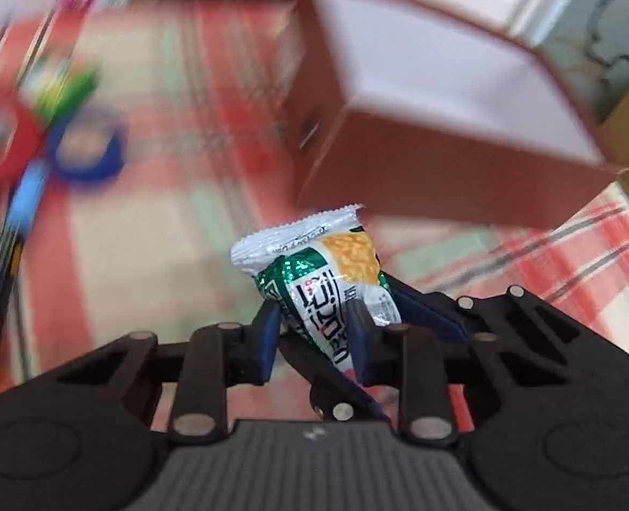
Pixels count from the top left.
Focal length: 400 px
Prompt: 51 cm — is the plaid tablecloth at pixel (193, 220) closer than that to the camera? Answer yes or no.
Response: Yes

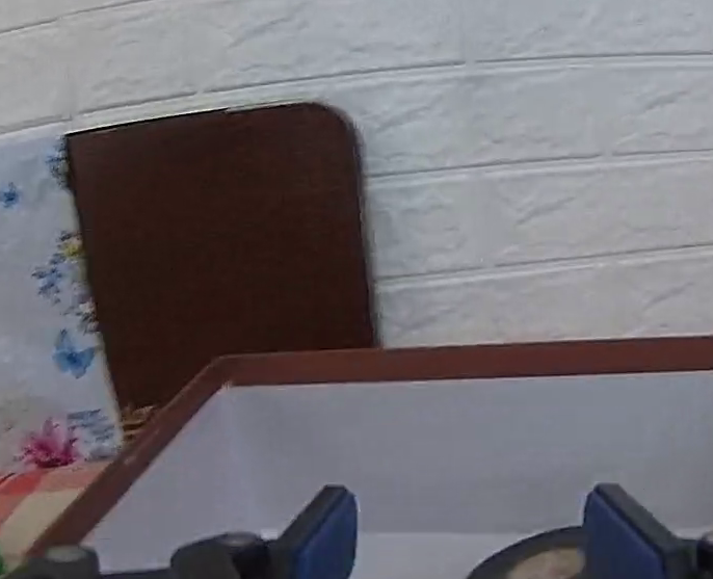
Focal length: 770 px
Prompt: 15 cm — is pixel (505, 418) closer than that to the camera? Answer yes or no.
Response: No

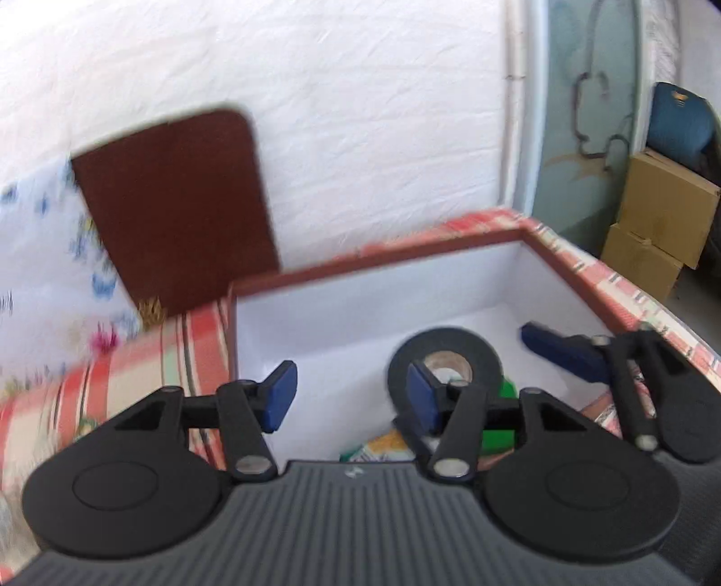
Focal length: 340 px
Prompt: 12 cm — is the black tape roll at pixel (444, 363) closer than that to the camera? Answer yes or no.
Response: No

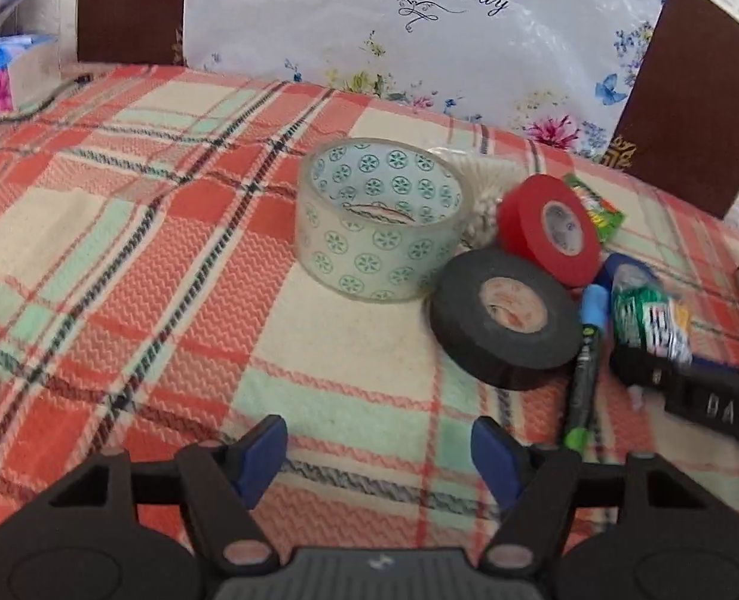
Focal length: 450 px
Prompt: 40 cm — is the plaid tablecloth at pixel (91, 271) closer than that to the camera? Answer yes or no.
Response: Yes

